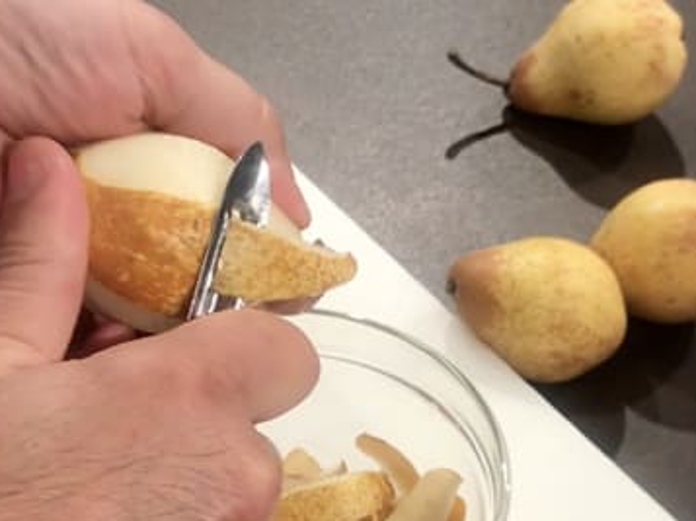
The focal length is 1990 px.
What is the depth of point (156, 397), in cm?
58.0
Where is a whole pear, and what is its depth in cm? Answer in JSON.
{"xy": [541, 305], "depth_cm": 79.5}
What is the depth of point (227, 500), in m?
0.57
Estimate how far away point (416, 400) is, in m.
0.80
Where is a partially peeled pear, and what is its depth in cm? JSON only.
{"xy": [178, 233], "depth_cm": 66.0}
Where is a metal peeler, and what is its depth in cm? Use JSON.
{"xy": [238, 205], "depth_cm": 67.4}
